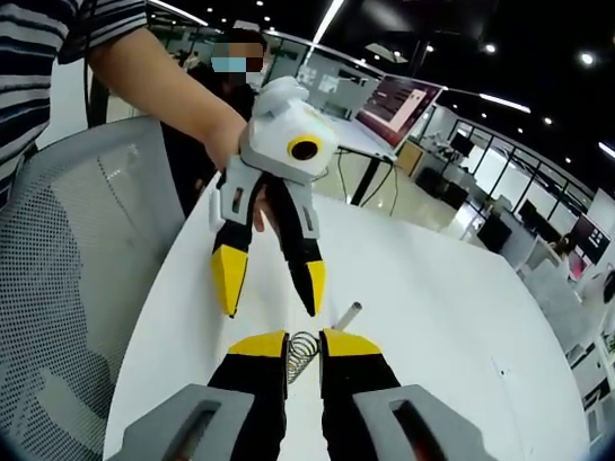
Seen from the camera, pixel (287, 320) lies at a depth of 27 cm.
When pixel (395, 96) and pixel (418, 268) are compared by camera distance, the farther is pixel (395, 96).
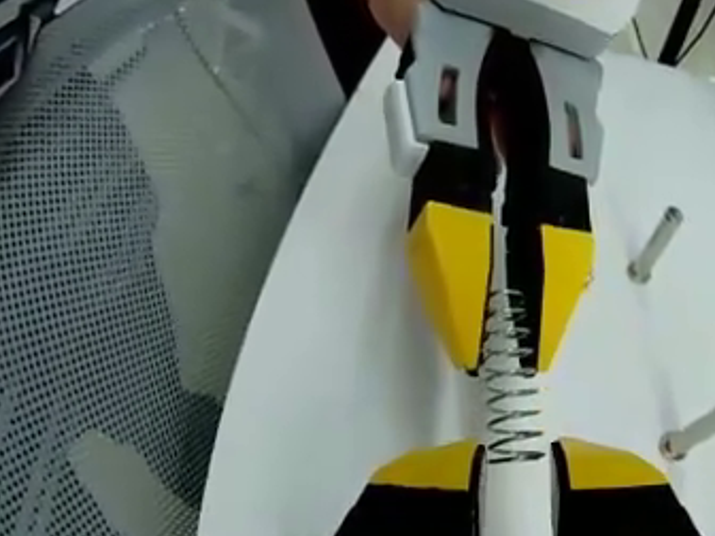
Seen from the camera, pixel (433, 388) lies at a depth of 22 cm.
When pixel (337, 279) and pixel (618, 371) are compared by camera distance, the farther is pixel (337, 279).
